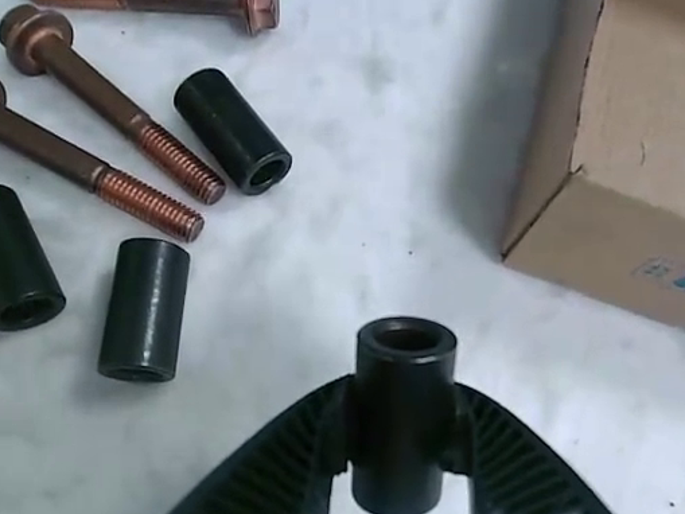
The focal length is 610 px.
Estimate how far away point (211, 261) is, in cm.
16.3
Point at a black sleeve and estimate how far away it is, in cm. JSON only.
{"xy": [405, 384], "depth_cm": 11.2}
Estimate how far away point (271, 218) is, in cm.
16.9
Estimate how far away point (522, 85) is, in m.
0.198
